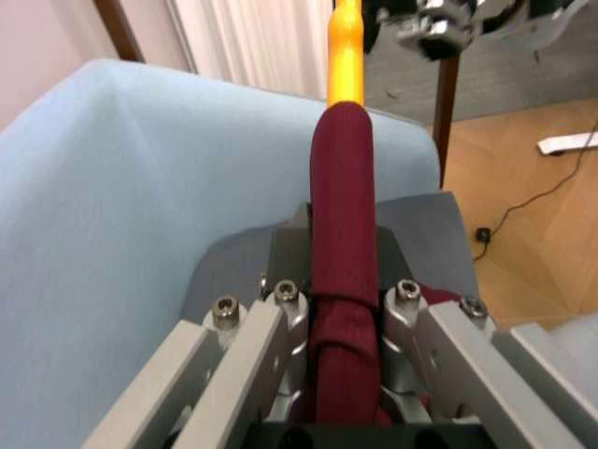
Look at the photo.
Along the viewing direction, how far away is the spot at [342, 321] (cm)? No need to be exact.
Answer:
9 centimeters
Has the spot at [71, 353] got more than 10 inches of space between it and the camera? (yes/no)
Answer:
yes
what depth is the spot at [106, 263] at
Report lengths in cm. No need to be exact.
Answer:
53 centimeters
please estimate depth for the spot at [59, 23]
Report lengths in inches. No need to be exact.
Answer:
25 inches
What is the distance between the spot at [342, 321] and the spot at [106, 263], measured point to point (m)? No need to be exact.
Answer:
0.55 meters
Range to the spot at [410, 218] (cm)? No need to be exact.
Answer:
64 centimeters
